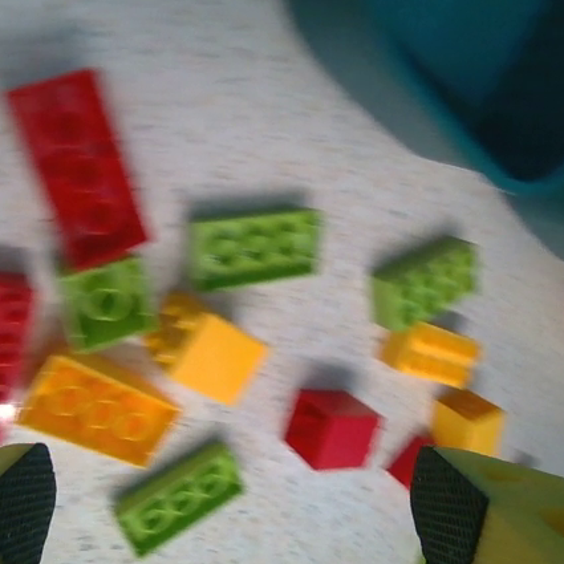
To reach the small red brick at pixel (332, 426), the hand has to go right.
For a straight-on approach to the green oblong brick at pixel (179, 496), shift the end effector 26mm left and 137mm down.
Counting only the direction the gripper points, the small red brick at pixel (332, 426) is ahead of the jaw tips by 133mm.
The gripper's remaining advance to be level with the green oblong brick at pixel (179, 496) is 110mm.
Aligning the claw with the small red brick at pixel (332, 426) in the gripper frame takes 50mm right and 111mm down.
